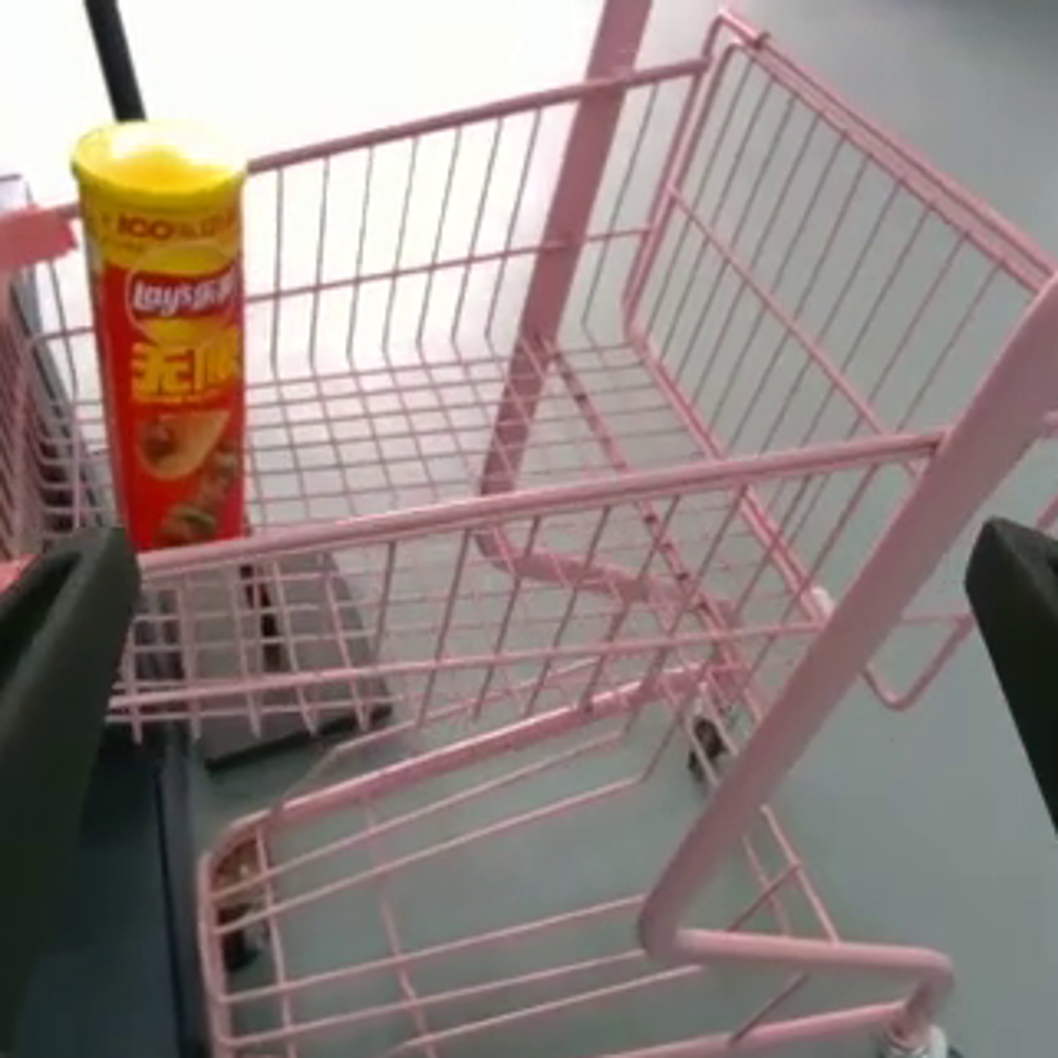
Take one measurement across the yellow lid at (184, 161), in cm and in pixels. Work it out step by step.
True size ≈ 6.5 cm
Edges: (74, 150), (244, 167)
Apparent size = √((244 − 74)² + (167 − 150)²) = 171 px
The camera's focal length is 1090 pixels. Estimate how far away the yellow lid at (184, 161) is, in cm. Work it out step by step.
Depth = focal length × true size / apparent size = 1090 × 6.5 / 171 = 41.4 cm
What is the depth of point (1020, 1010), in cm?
102.0
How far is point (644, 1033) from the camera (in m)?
0.977
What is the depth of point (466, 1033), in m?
0.938
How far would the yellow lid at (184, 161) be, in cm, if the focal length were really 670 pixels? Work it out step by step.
Depth = focal length × true size / apparent size = 670 × 6.5 / 171 = 25.5 cm
